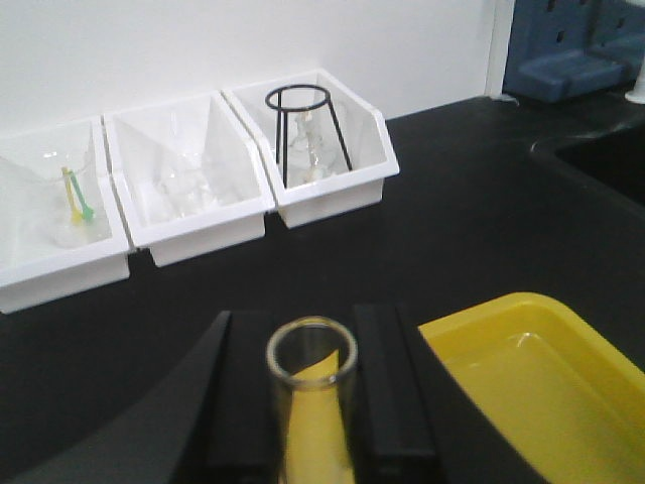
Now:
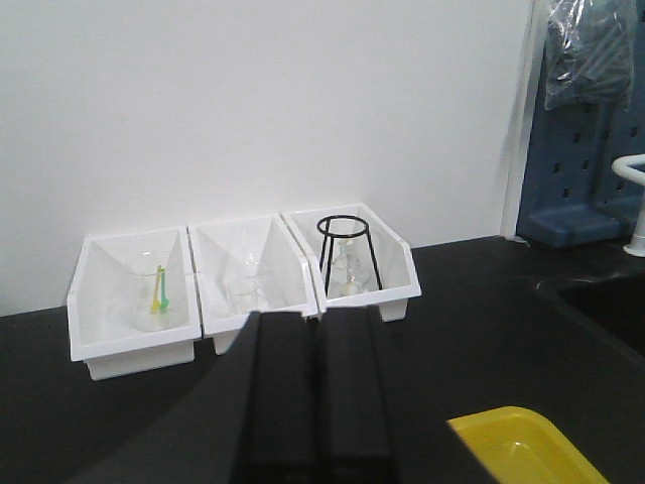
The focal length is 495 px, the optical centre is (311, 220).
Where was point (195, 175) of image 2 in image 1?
[99, 46]
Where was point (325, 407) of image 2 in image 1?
on the gripper
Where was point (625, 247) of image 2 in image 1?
[627, 94]
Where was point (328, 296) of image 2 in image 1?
[287, 185]
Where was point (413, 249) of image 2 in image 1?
[387, 120]
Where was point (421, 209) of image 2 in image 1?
[393, 71]
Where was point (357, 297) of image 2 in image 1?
[323, 183]
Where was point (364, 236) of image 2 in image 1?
[326, 107]
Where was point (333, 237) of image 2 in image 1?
[286, 112]
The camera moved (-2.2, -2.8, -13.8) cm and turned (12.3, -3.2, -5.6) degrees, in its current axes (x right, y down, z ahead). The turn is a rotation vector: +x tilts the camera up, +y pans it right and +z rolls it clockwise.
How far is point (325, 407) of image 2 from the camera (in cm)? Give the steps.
In image 1: it moves with the camera, so can't triangulate
Depth ≈ 8.2 cm
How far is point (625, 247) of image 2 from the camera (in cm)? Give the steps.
In image 1: (627, 94)
Lens distortion: small
With the camera's turn undone = (627, 94) rotated by (-12.3, 3.2, 5.6) degrees = (665, 233)
Parallax in x = 665 − 625 = 40 px
Pixels from centre = 665 − 311 = 354 px
Depth = (focal length × move right − pixels from centre × move ahead) / parallax = (495 × (-2.2) − 354 × (-13.8)) / 40 = (-1089 − (-4885.2)) / 40 = 3796.2 / 40 = 94.9 cm
